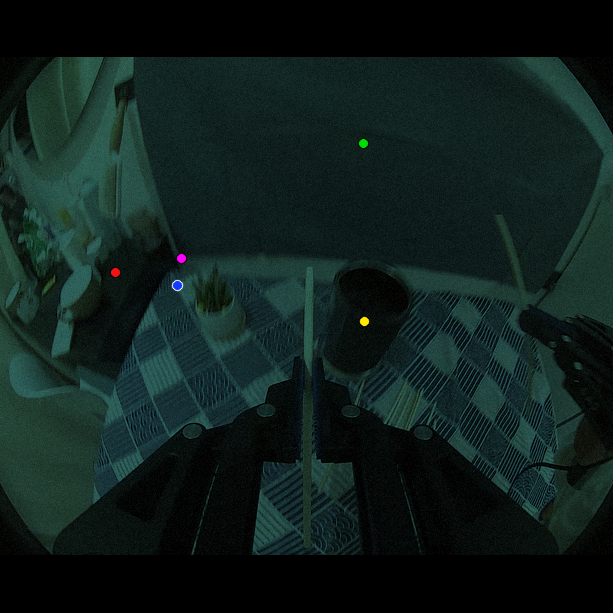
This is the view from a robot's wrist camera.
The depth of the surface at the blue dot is 0.485 m.
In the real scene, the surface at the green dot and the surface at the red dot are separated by 0.589 m, point to point.
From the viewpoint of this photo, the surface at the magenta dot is 0.561 m away.
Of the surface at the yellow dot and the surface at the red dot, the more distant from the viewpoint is the surface at the red dot.
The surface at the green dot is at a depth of 0.323 m.
